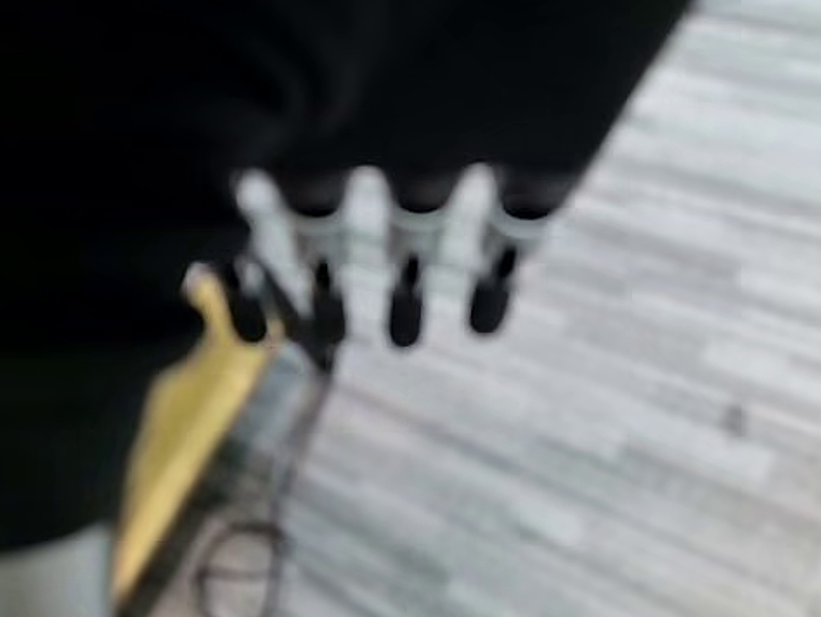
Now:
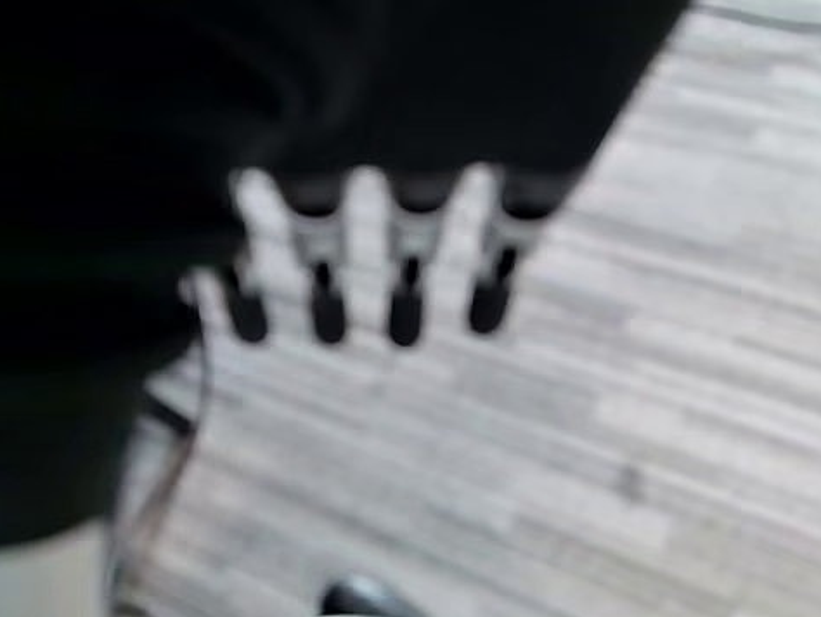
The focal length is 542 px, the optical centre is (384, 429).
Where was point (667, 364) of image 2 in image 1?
[775, 314]
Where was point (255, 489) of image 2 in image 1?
[383, 418]
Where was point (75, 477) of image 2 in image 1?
on the gripper
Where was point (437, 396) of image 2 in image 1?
[549, 340]
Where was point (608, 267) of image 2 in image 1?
[718, 226]
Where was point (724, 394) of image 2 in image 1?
out of view
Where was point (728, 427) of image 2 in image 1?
out of view
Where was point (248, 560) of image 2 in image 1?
[377, 477]
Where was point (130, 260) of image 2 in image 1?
on the gripper
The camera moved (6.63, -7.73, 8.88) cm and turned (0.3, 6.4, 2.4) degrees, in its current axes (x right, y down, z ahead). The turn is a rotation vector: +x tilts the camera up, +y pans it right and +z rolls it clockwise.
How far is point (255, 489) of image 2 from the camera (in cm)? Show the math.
Same point in image 1: (383, 418)
Lens distortion: small
Corrected for the turn = (383, 418) rotated by (-0.3, -6.4, -2.4) degrees = (322, 422)
Disparity in x = 322 - 255 = 67 px
Pixels from centre = 322 - 384 = -62 px
Depth = (focal length * move right - pixels from centre * move ahead) / disparity = (542 * 6.63 - (-62) * 8.88) / 67 = (3593.46 - (-550.56)) / 67 = 4144.02 / 67 = 61.9 cm
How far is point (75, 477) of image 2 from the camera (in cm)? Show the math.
Same point in image 1: it moves with the camera, so can't triangulate
Depth ≈ 7.2 cm
